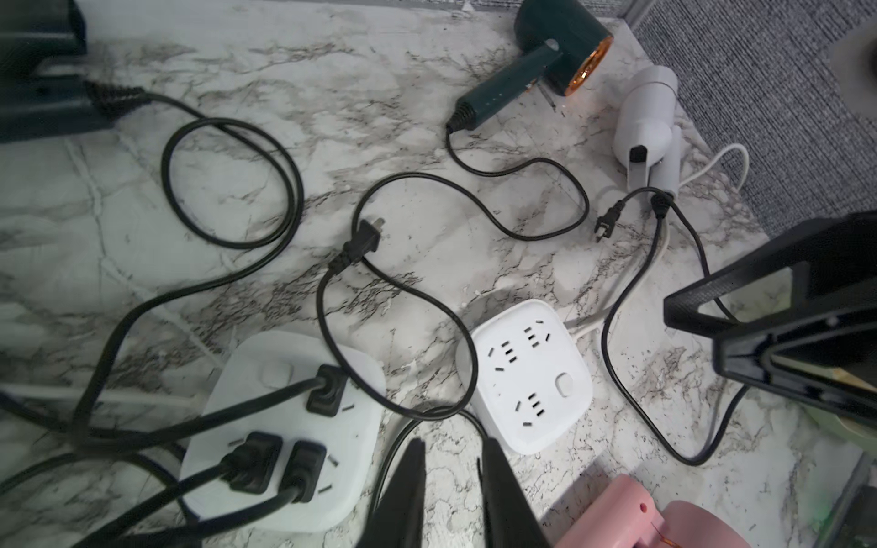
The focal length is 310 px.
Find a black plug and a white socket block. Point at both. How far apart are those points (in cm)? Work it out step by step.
Black plug: pixel (363, 242), depth ≈ 23.4 cm
White socket block: pixel (534, 391), depth ≈ 23.3 cm
Gap across the image ≈ 16.7 cm
Depth gap = 23.4 - 23.3 = 0.1 cm
Total distance = √(gap across the image² + depth gap²) = √(16.7² + 0.1²) = 16.7 cm
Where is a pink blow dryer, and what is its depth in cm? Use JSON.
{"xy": [622, 522], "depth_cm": 22.2}
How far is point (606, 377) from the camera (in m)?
0.293
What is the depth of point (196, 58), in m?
0.259
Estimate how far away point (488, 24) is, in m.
0.413
